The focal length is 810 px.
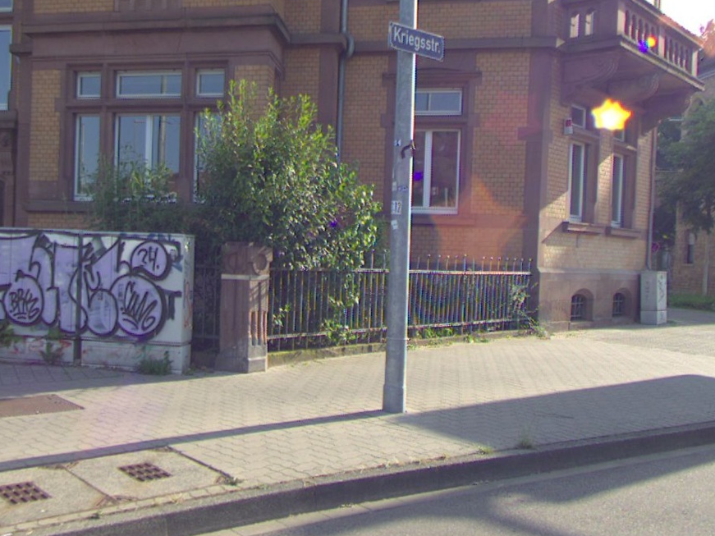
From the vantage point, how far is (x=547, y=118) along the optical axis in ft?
46.5

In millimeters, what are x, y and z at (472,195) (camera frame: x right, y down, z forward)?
(1908, -1187, 14287)

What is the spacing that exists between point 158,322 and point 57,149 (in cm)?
633

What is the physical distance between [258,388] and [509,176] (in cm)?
806

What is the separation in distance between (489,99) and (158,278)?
7950 mm

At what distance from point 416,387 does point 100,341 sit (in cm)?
325

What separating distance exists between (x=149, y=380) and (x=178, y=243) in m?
1.39

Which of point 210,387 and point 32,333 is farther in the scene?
point 32,333

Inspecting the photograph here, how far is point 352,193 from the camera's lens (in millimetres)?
9519

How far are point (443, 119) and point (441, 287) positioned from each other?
318cm

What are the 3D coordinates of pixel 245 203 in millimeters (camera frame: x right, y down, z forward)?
(-1189, -652, 8575)

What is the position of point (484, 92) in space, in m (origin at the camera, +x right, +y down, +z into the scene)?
(2.10, -2.85, 14.24)

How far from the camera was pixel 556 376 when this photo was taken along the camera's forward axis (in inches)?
360

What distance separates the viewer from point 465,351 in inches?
415

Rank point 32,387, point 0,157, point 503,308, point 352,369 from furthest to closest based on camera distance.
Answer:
point 0,157
point 503,308
point 352,369
point 32,387

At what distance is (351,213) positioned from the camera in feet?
31.5

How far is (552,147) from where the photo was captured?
1436 centimetres

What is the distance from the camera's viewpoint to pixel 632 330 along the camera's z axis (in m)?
15.0

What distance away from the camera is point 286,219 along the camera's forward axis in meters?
8.78

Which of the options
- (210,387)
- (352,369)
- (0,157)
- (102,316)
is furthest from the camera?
(0,157)

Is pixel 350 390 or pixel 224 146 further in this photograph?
pixel 224 146

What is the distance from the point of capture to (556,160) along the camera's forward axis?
47.8 ft

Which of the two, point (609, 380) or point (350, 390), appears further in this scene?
point (609, 380)
